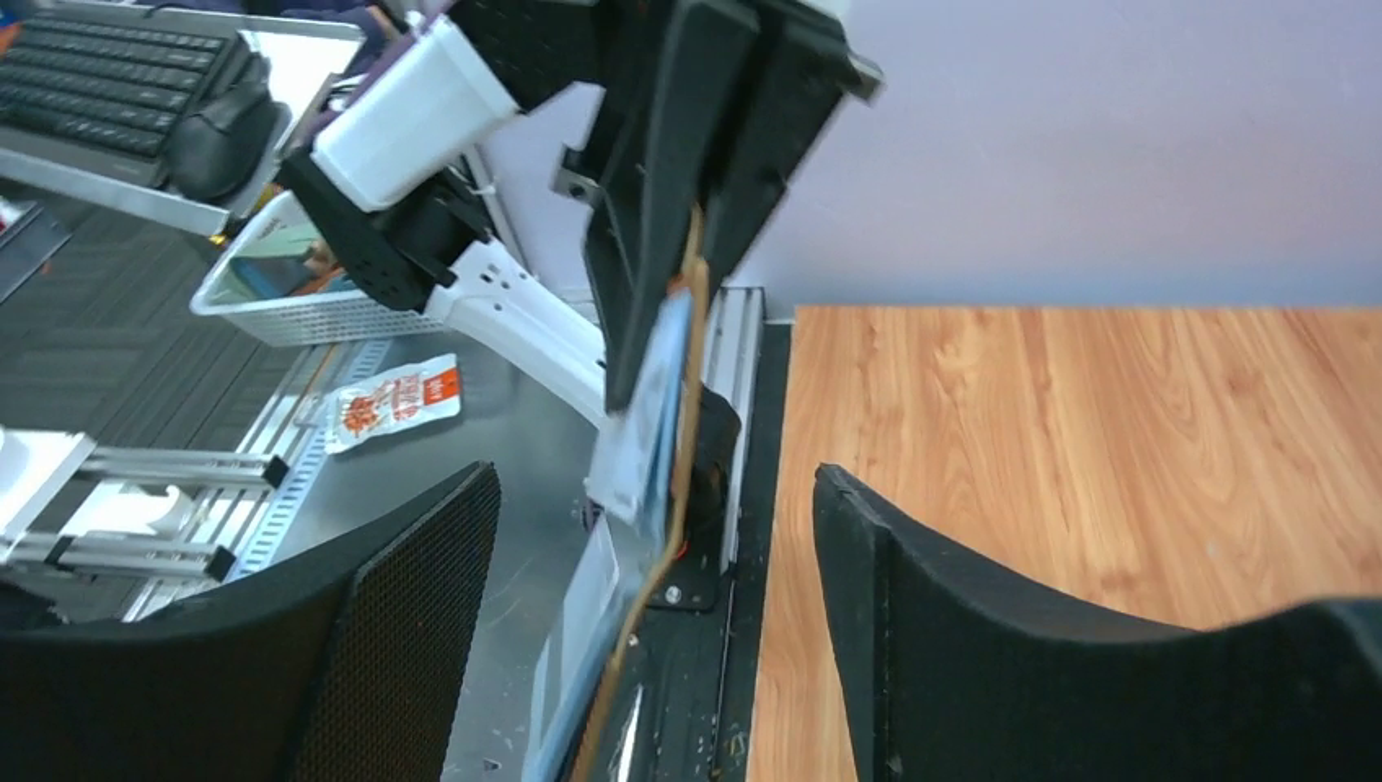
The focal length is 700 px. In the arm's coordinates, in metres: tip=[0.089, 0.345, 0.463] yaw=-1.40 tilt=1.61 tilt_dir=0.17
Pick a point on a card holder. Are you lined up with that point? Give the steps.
Card holder: pixel (672, 375)
Going straight down, the gripper lands: below the image
Error right in the image: about 0.002 m
Error up in the image: about 0.040 m
Image right, in the arm's axes = (cos(yaw), sin(yaw)) = (cos(-1.40), sin(-1.40)) = (0.170, -0.985)
Image up, in the arm's axes = (-sin(yaw), cos(yaw)) = (0.985, 0.170)
Move = error right * image right + error up * image up = 0.002 * (0.170, -0.985) + 0.040 * (0.985, 0.170) = (0.040, 0.005) m
Target = tip + move = (0.089, 0.345) + (0.040, 0.005) = (0.129, 0.350) m
Length of the move = sqrt(0.040^2 + 0.005^2) = 0.040 m
Lined up (within 0.02 m)? 0.040 >= 0.02, so no
